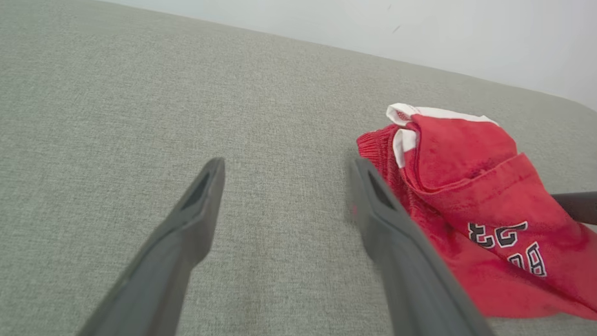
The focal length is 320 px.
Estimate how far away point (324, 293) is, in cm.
18.6
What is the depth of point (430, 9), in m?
0.58
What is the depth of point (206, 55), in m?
0.33
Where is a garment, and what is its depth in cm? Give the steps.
Position in the image: (518, 251)
Edges: (390, 106), (576, 315)
Size in pixels = √((576 − 390)² + (315 − 106)²) = 280 px
Actual size ≈ 18.8 cm
Distance from the camera = focal length × actual size ÷ size in pixels = 320 × 18.8 ÷ 280 = 21.5 cm
